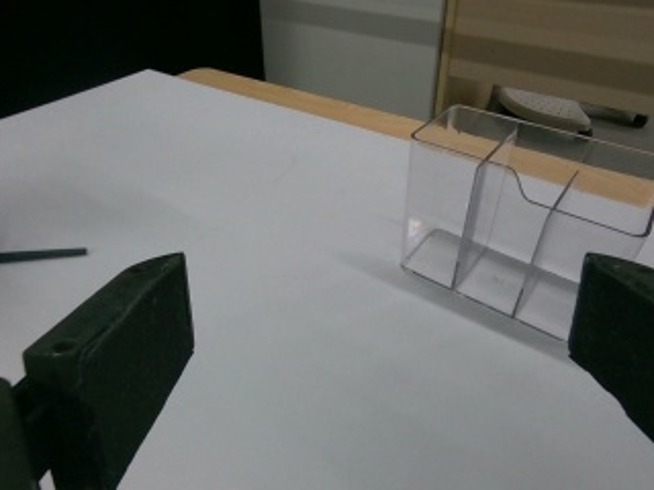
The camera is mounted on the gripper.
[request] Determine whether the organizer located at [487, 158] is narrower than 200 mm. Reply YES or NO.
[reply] YES.
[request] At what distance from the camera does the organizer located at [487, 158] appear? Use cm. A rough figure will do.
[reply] 24
